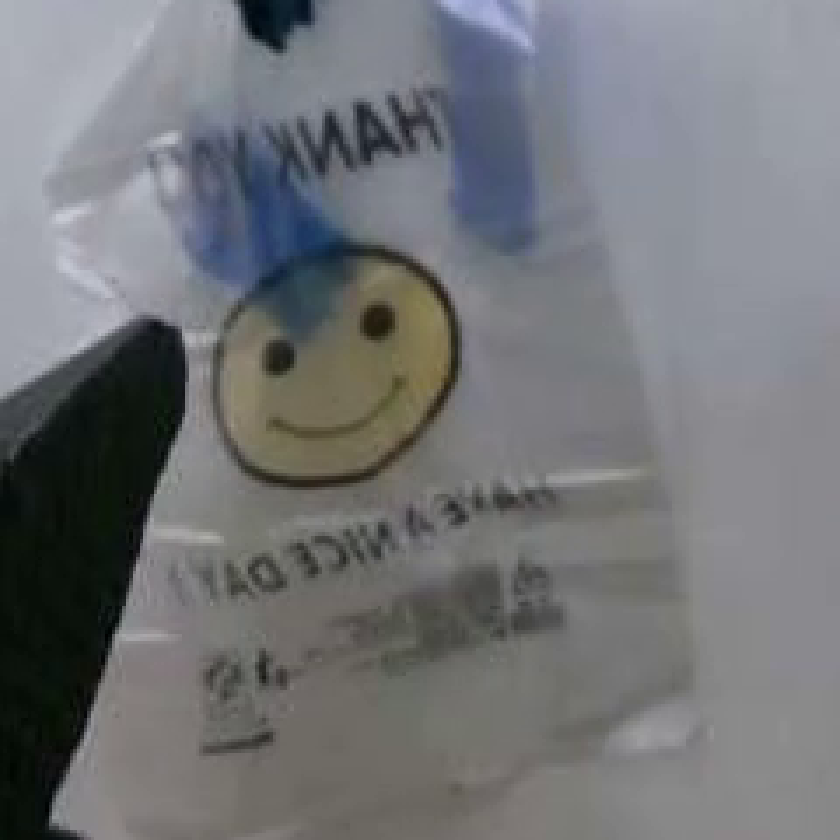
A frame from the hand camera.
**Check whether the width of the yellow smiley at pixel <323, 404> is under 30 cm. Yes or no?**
yes

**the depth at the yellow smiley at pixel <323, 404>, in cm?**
approx. 55.1 cm

